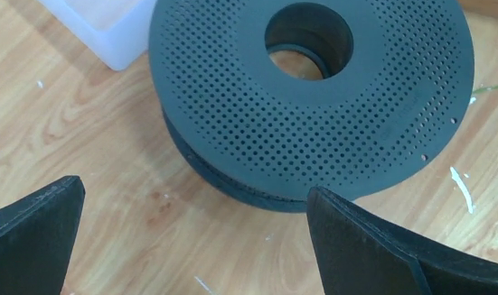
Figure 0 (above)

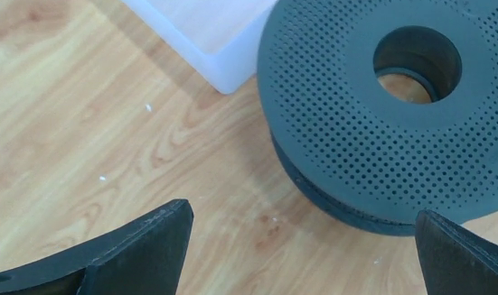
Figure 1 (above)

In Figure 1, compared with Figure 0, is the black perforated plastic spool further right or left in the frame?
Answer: right
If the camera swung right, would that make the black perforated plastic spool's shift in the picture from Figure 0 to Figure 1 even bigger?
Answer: no
